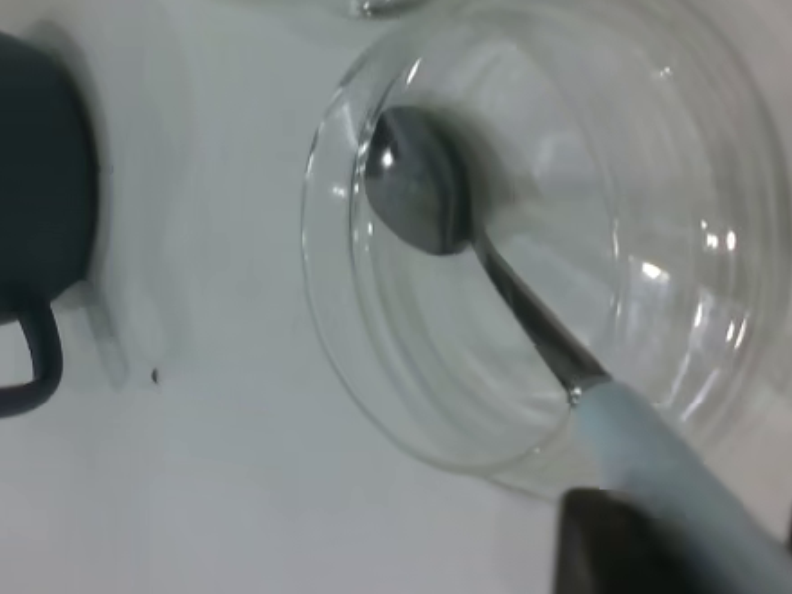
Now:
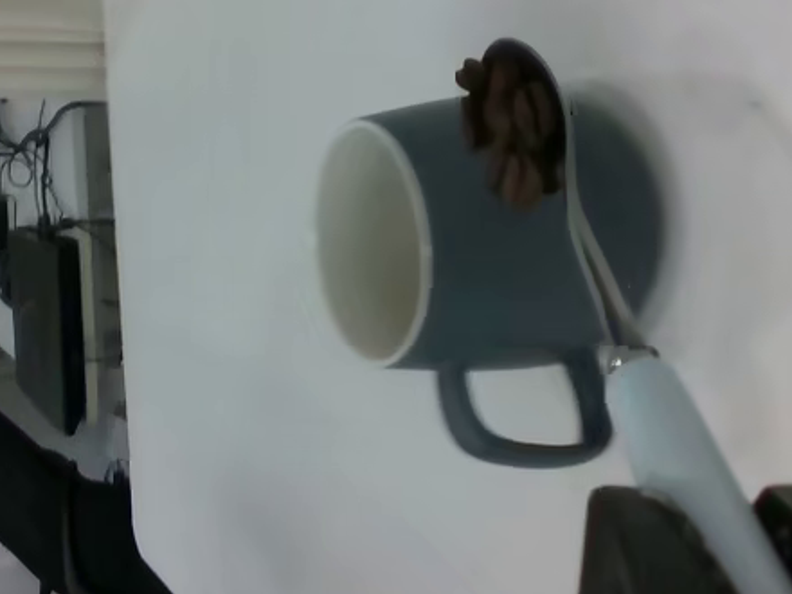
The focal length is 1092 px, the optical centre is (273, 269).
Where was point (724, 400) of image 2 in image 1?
[156, 322]
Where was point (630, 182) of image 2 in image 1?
[45, 111]
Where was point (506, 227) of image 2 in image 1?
out of view
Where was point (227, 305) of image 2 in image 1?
out of view
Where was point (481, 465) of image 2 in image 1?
[15, 484]
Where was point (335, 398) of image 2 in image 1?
out of view
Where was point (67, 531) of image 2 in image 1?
out of view
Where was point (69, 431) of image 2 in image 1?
out of view
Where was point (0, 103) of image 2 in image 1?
out of view
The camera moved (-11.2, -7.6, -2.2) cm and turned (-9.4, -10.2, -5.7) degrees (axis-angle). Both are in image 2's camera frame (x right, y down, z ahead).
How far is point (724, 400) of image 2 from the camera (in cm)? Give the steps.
Match in image 1: (156, 322)
Lens distortion: small
Corrected for the turn = (156, 322) rotated by (9.4, 10.2, 5.7) degrees = (355, 140)
Disparity in x = 355 − 724 = -369 px
Pixels from centre = 355 − 273 = 82 px
Depth = (focal length × move right − pixels from centre × move ahead) ÷ disparity = (1092 × (-11.2) − 82 × (-2.2)) ÷ (-369) = (-12230.4 − (-180.4)) ÷ (-369) = -12050 ÷ (-369) = 32.7 cm
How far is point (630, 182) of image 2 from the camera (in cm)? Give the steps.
Match in image 1: (45, 111)
Lens distortion: small
Corrected for the turn = (45, 111) rotated by (9.4, 10.2, 5.7) degrees = (264, -86)
Disparity in x = 264 − 630 = -366 px
Pixels from centre = 264 − 273 = -9 px
Depth = (focal length × move right − pixels from centre × move ahead) ÷ disparity = (1092 × (-11.2) − (-9) × (-2.2)) ÷ (-366) = (-12230.4 − 19.8) ÷ (-366) = -12250.2 ÷ (-366) = 33.5 cm
